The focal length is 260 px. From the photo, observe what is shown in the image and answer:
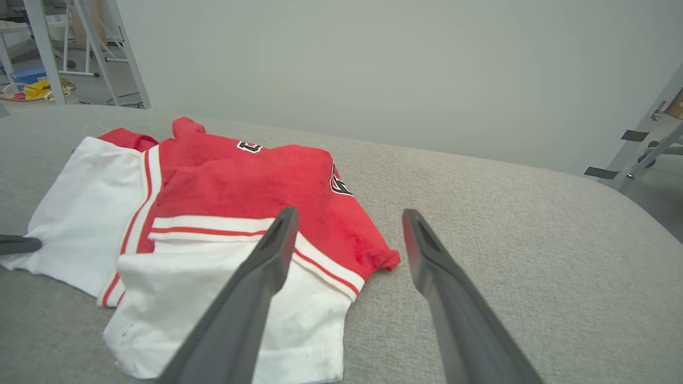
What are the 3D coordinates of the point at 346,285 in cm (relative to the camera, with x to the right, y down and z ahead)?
(0.4, 6.1, 17.0)

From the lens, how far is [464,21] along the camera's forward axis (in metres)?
0.46

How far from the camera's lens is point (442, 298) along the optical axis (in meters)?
0.07

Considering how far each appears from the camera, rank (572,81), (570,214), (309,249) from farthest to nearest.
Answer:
1. (572,81)
2. (570,214)
3. (309,249)

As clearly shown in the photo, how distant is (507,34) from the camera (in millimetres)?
456

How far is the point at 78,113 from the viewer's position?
1.382ft

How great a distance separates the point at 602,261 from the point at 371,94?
478 millimetres

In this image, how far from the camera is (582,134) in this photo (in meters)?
0.52

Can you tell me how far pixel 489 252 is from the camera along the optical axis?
230mm

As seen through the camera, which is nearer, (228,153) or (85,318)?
(85,318)

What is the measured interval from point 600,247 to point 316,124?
562mm

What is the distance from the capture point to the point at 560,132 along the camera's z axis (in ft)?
1.74

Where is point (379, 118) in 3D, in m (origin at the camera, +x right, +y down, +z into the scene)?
(0.090, -0.169, 0.606)

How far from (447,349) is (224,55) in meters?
0.71

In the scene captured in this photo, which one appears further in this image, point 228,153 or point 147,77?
point 147,77

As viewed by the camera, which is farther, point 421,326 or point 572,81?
point 572,81

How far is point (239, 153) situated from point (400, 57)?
42.7 centimetres

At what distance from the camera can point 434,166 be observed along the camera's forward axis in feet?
1.17

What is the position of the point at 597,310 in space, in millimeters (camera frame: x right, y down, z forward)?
(200, 93, 193)

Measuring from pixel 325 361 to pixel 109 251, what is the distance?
0.611ft

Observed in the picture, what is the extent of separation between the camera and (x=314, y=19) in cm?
51.8

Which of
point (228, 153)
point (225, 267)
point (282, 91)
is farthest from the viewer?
point (282, 91)

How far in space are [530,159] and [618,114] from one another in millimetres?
169
